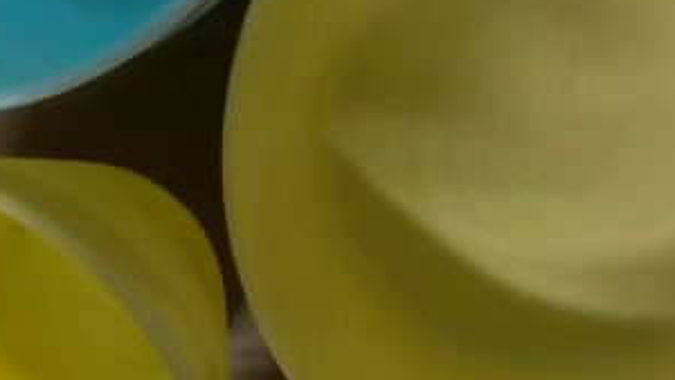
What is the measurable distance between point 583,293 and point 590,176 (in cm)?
2.3

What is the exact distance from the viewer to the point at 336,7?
135mm

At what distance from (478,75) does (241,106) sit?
0.192 ft

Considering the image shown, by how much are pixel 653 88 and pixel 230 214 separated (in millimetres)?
86

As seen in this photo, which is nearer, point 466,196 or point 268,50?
point 268,50

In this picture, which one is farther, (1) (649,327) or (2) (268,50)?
(1) (649,327)

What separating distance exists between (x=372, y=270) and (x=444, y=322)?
0.69 inches

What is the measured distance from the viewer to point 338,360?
12.3 centimetres

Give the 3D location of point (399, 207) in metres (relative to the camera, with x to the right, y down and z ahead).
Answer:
(0.011, 0.004, 0.149)

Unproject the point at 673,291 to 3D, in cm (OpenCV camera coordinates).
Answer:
(6.2, 2.0, 15.3)

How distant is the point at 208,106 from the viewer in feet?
0.48

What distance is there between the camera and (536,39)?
146mm

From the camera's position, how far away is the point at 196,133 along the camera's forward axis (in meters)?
0.15

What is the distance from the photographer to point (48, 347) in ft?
0.47

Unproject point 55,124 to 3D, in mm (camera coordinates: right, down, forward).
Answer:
(-58, -14, 145)

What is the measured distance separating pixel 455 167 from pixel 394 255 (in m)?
0.02

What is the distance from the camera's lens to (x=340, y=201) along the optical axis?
0.15 meters

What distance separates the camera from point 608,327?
0.15 meters

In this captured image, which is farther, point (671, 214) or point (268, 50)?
point (671, 214)

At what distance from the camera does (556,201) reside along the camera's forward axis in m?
0.15

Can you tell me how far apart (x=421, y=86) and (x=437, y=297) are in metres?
0.04
